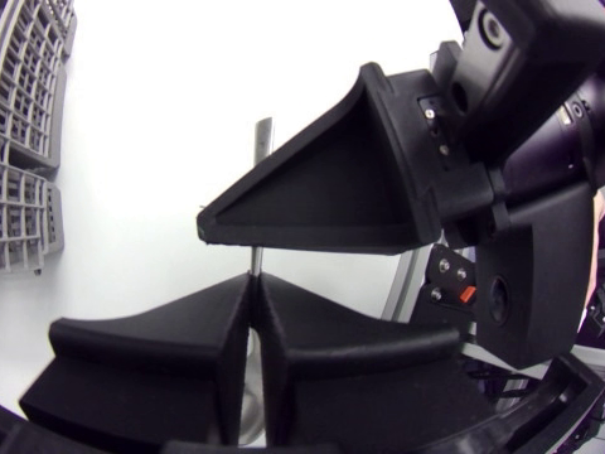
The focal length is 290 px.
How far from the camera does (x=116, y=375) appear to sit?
35 millimetres

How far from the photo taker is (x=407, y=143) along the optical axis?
2.57 inches

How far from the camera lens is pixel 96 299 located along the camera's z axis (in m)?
0.17

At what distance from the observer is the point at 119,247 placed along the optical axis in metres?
0.18

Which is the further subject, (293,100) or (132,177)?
(293,100)

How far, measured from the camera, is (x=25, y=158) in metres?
0.10

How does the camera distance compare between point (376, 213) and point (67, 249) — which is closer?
point (376, 213)

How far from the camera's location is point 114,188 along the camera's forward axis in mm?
175

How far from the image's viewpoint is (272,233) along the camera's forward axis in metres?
0.09

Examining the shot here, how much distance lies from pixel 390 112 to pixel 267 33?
22.8cm

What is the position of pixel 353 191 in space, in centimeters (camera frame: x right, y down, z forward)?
(1.5, -1.0, 8.2)

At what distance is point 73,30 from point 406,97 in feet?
0.87

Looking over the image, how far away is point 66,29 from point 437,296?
0.40m

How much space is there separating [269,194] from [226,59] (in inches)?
7.23

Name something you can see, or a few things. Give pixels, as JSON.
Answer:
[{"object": "handle", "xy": [262, 126]}]

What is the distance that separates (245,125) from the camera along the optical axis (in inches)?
8.63

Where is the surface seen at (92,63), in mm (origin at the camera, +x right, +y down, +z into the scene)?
(-167, -134, 158)

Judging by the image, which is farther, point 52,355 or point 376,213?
point 52,355
